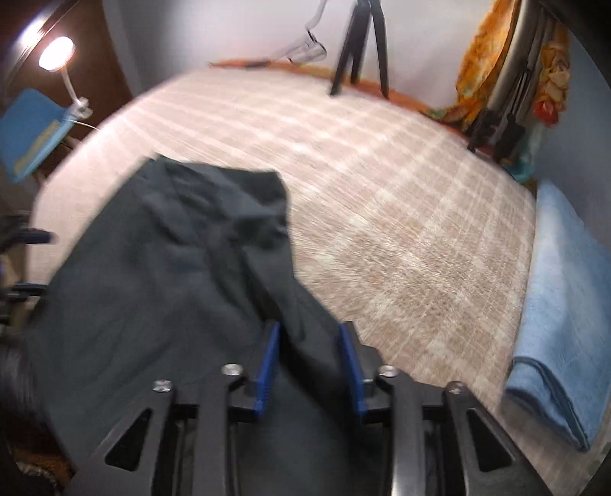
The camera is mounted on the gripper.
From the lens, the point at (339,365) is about 4.2 inches away.
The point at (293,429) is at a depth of 3.9 inches.
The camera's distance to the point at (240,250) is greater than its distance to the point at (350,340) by 1.7 inches.
